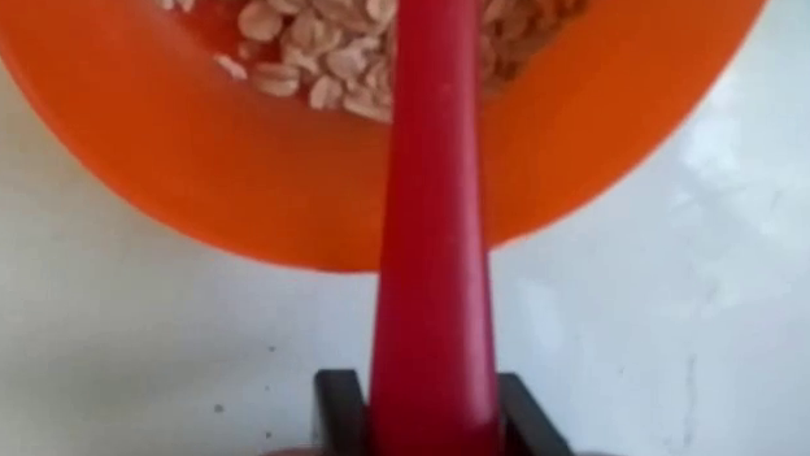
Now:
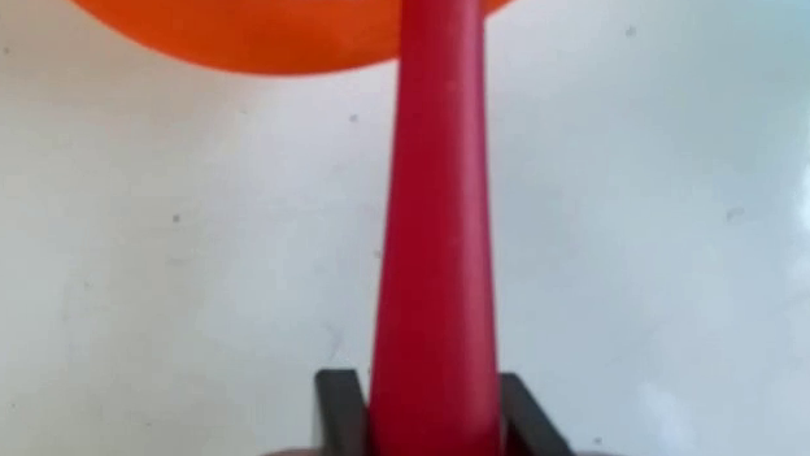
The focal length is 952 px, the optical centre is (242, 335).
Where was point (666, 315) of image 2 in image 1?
hidden
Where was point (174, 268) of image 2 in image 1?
hidden
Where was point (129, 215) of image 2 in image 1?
out of view
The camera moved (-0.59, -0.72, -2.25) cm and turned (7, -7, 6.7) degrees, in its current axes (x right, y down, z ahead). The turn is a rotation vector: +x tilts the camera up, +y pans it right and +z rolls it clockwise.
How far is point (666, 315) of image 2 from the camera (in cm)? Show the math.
Match in image 1: hidden, so can't triangulate
Depth by eye ≈ 21.6 cm
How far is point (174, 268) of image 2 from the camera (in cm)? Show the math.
Match in image 1: hidden, so can't triangulate
Depth by eye ≈ 22.7 cm
